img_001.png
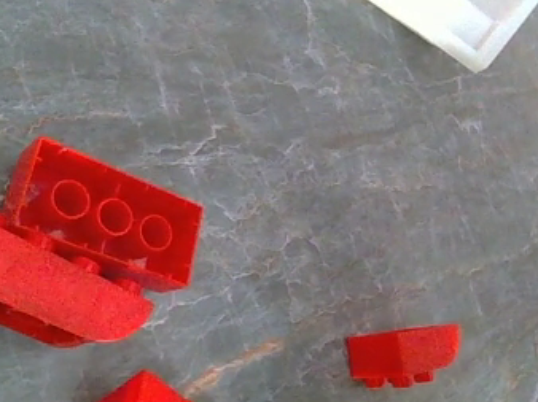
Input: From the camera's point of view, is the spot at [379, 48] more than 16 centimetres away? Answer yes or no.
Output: yes
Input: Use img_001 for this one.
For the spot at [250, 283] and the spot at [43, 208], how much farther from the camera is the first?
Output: roughly 7.3 centimetres
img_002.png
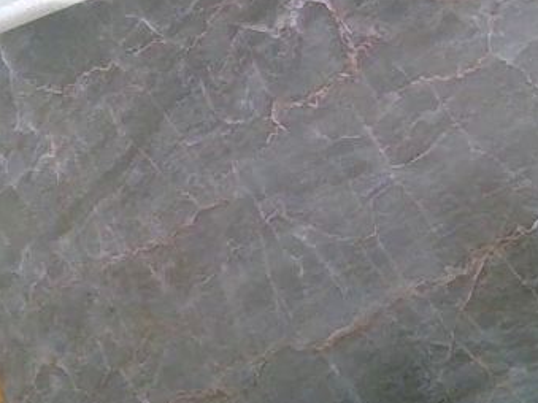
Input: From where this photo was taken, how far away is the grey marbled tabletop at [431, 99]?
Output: roughly 16.4 centimetres
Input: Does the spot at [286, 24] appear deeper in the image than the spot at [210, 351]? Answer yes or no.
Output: no
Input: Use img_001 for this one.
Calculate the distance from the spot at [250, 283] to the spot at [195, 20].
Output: roughly 11.9 centimetres
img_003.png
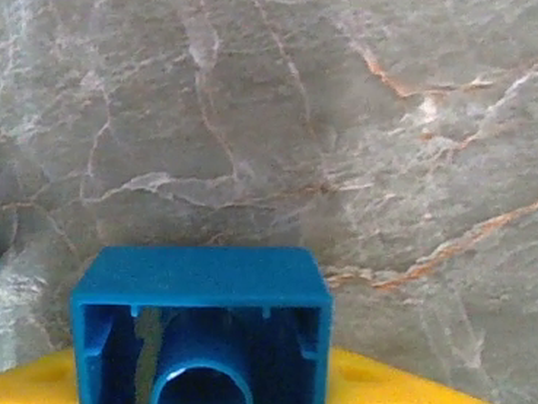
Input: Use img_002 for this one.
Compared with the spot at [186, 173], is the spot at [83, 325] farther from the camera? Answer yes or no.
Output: yes
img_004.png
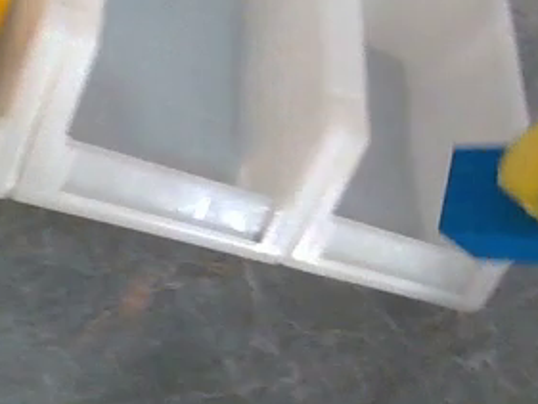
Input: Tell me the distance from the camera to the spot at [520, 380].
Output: roughly 43.4 centimetres
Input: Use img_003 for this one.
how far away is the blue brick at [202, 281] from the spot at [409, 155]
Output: roughly 3.8 centimetres
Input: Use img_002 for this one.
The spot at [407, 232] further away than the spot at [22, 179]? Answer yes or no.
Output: no
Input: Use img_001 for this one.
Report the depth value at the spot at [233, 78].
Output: roughly 28.8 centimetres
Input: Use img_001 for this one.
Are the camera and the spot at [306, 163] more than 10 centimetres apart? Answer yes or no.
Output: yes
